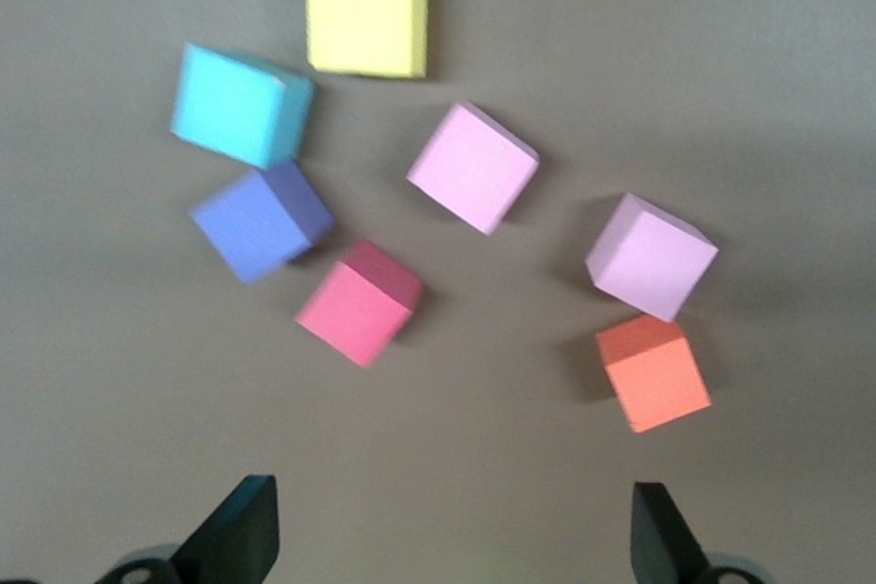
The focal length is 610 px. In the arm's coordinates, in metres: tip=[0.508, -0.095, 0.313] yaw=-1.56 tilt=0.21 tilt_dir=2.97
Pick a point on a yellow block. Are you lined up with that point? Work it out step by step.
Yellow block: at (366, 11)
Going straight down, the gripper lands at: (496, 241)
Gap right in the picture ≈ -0.074 m
Gap up in the picture ≈ 0.160 m
Picture right, in the arm's axes = (cos(yaw), sin(yaw)) = (cos(-1.56), sin(-1.56)) = (0.011, -1.000)
Picture up, in the arm's axes = (-sin(yaw), cos(yaw)) = (1.000, 0.011)
Move = gap right × picture right + gap up × picture up = -0.074 × (0.011, -1.000) + 0.160 × (1.000, 0.011) = (0.159, 0.076) m
Target = tip + move = (0.508, -0.095) + (0.159, 0.076) = (0.667, -0.019) m
Length of the move = √(0.159² + 0.076²) = 0.176 m
Lined up (within 0.02 m)? 0.176 ≥ 0.02, so no
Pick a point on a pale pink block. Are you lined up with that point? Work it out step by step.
Pale pink block: at (649, 257)
Going straight down, the gripper lands at: (496, 241)
Gap right in the picture ≈ 0.106 m
Gap up in the picture ≈ 0.003 m
Picture right, in the arm's axes = (cos(yaw), sin(yaw)) = (cos(-1.56), sin(-1.56)) = (0.011, -1.000)
Picture up, in the arm's axes = (-sin(yaw), cos(yaw)) = (1.000, 0.011)
Move = gap right × picture right + gap up × picture up = 0.106 × (0.011, -1.000) + 0.003 × (1.000, 0.011) = (0.004, -0.106) m
Target = tip + move = (0.508, -0.095) + (0.004, -0.106) = (0.512, -0.201) m
Length of the move = √(0.004² + (-0.106)²) = 0.106 m
Lined up (within 0.02 m)? 0.106 ≥ 0.02, so no
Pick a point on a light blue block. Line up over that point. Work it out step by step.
Light blue block: at (241, 106)
Going straight down, the gripper lands at: (496, 241)
Gap right in the picture ≈ -0.161 m
Gap up in the picture ≈ 0.106 m
Picture right, in the arm's axes = (cos(yaw), sin(yaw)) = (cos(-1.56), sin(-1.56)) = (0.011, -1.000)
Picture up, in the arm's axes = (-sin(yaw), cos(yaw)) = (1.000, 0.011)
Move = gap right × picture right + gap up × picture up = -0.161 × (0.011, -1.000) + 0.106 × (1.000, 0.011) = (0.104, 0.162) m
Target = tip + move = (0.508, -0.095) + (0.104, 0.162) = (0.612, 0.067) m
Length of the move = √(0.104² + 0.162²) = 0.193 m
Lined up to begin with (within 0.02 m)? 0.193 ≥ 0.02, so no
